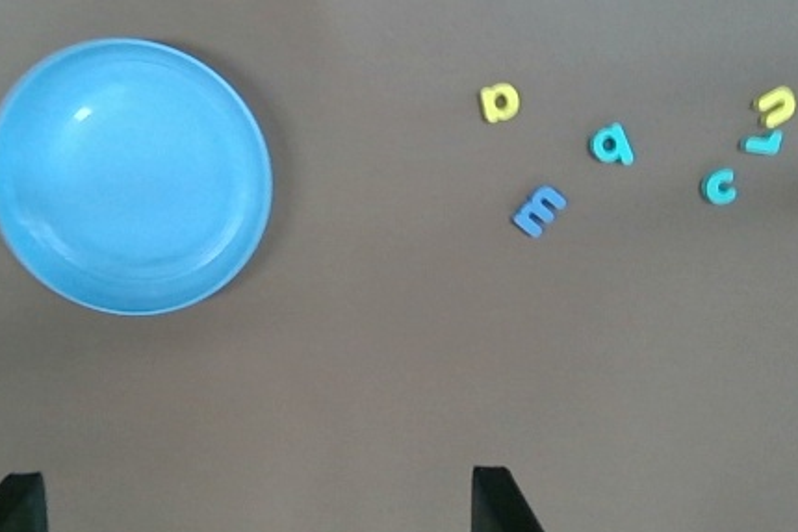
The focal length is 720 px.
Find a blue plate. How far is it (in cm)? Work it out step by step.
Pixel: (130, 180)
Edge pixels: (128, 39), (128, 314)
Span in the image = 314 - 39 = 275 px
Real span ≈ 19.7 cm
Depth = focal length · real span / span in the image = 720 · 19.7 / 275 = 51.6 cm
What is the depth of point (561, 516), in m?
0.60
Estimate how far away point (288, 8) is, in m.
0.50
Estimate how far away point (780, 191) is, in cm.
53.9
